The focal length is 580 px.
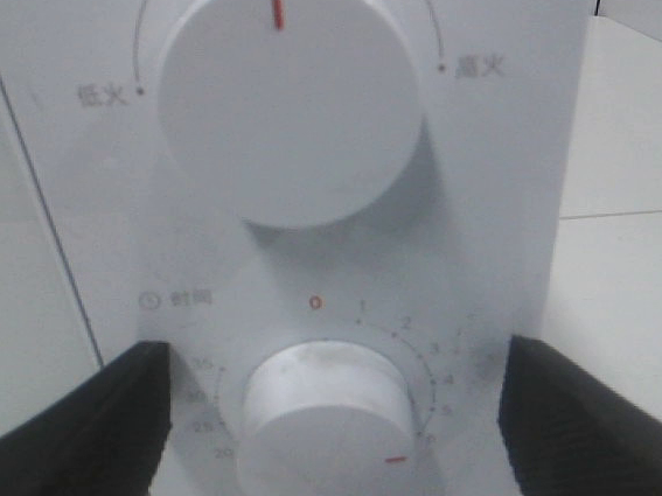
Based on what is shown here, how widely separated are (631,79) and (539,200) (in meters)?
0.624

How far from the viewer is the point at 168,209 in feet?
0.346

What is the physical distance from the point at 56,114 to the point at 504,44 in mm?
73

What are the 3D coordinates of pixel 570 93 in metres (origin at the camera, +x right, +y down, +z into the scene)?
(0.040, -0.026, 0.097)

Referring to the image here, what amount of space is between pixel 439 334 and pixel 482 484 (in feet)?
0.169

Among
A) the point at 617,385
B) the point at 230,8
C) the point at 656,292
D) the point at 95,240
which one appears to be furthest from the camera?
the point at 656,292

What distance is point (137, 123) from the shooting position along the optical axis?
0.318ft

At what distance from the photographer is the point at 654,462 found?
0.245 feet

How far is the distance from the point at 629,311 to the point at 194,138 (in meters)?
0.303

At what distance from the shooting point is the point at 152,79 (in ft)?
0.306

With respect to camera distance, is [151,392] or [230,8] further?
[151,392]

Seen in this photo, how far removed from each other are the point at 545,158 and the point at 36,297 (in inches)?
3.91

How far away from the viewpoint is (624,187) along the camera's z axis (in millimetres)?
431

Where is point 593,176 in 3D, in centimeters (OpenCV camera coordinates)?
(20.2, -5.5, 44.7)

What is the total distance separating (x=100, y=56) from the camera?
9.1cm

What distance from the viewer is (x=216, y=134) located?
0.081m

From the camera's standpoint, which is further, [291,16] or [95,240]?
[95,240]

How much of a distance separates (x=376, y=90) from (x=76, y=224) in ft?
0.204

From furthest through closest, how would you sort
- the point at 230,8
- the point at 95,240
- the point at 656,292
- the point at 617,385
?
1. the point at 656,292
2. the point at 617,385
3. the point at 95,240
4. the point at 230,8

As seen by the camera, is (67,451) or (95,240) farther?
(95,240)

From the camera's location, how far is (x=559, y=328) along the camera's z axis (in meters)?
0.310

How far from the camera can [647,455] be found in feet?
0.250

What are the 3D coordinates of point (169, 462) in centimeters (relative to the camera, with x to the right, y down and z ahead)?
(-3.8, 5.1, 14.0)
